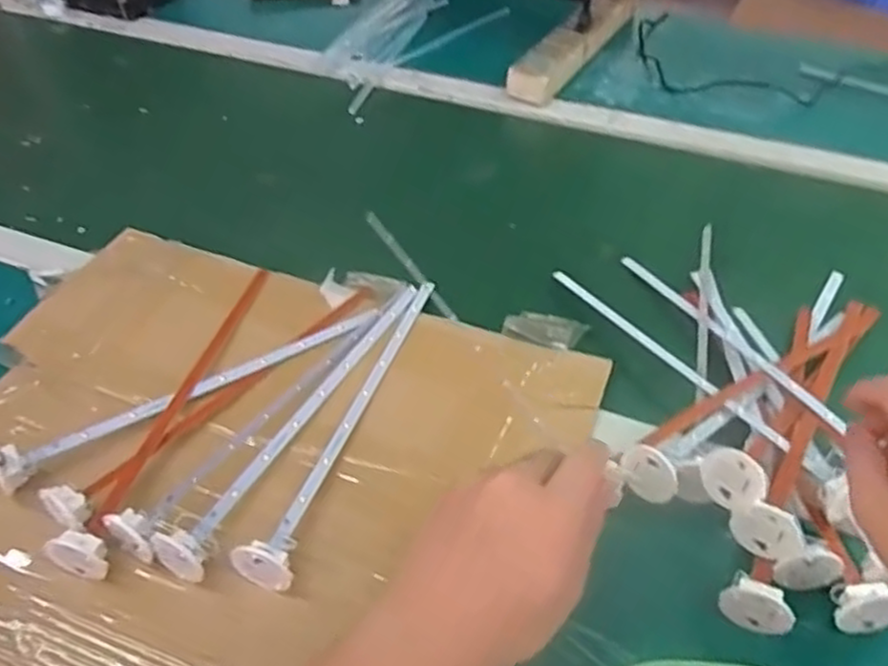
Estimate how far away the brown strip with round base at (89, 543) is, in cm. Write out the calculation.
Opposite edges: (267, 275), (49, 558)
Actual size ~ 26.1 cm
Size in the image = sqrt((267 - 49)**2 + (558 - 275)**2) = 357 px
Focal length ~ 730 px
Depth = focal length * actual size / size in the image = 730 * 26.1 / 357 = 53.4 cm
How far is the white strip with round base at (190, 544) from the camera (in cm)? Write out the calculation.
Opposite edges: (416, 288), (153, 552)
Actual size ~ 26.9 cm
Size in the image = sqrt((416 - 153)**2 + (552 - 288)**2) = 373 px
Depth = focal length * actual size / size in the image = 730 * 26.9 / 373 = 52.6 cm
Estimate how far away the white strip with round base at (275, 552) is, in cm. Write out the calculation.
Opposite edges: (434, 286), (234, 568)
Actual size ~ 24.9 cm
Size in the image = sqrt((434 - 234)**2 + (568 - 286)**2) = 346 px
Depth = focal length * actual size / size in the image = 730 * 24.9 / 346 = 52.5 cm
